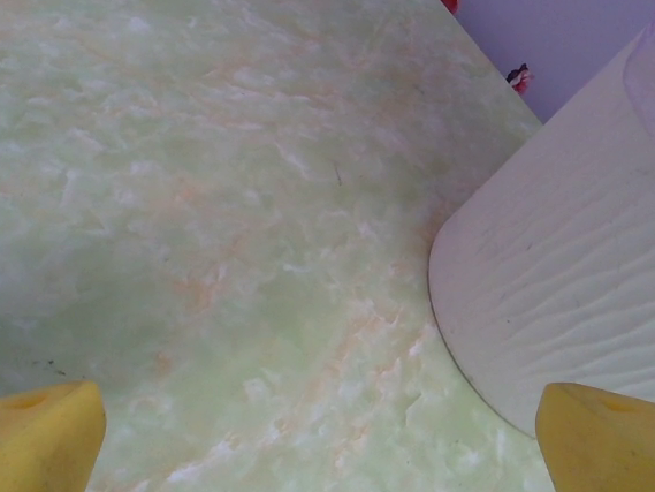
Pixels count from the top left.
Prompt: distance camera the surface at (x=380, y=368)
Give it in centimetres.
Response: 31.3 centimetres

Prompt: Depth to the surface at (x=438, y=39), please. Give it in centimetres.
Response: 58.9 centimetres

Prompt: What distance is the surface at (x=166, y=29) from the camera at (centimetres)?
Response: 38.1 centimetres

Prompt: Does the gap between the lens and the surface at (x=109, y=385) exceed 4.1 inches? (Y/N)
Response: Y

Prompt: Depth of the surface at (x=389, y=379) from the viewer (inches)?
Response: 12.3 inches

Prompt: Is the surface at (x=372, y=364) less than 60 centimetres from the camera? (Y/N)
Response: Y

